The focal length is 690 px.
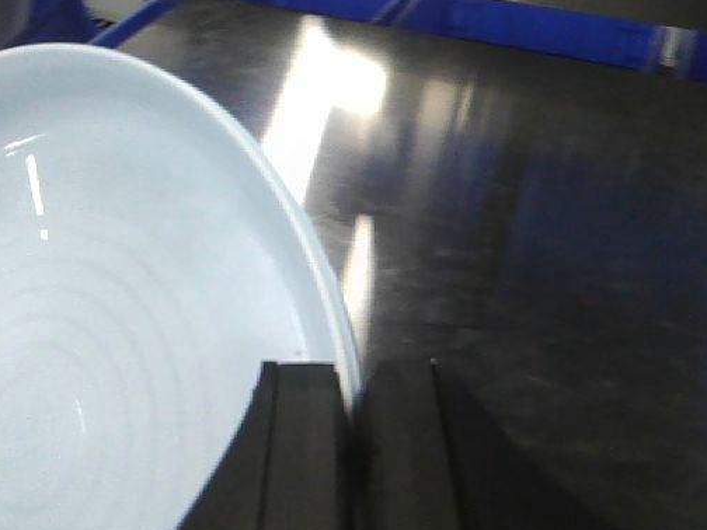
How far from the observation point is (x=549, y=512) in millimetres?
74

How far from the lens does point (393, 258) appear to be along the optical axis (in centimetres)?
46.9

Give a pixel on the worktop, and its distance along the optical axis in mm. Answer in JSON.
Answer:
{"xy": [577, 218], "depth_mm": 496}

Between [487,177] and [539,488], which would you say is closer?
[539,488]

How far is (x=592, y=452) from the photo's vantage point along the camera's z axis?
1.228 ft

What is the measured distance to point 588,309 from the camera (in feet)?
1.440

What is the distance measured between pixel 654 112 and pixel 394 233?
263 millimetres

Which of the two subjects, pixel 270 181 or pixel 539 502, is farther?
pixel 270 181

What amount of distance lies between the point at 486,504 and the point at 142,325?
4.04 inches

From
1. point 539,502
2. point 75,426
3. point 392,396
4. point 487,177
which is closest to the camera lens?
point 539,502

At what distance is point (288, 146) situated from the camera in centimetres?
56.0

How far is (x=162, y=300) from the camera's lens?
156 mm

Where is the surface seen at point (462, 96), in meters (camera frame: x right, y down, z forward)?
(0.095, -0.148, 0.608)

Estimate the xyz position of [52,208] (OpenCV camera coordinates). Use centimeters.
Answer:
(-7.1, -1.4, 16.7)

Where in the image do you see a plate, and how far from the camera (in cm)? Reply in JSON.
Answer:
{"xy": [73, 331], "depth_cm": 16.4}

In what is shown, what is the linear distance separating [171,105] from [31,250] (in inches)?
2.10

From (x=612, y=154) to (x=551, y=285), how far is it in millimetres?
151

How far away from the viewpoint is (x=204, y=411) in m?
0.151

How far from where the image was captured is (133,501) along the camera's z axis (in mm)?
155
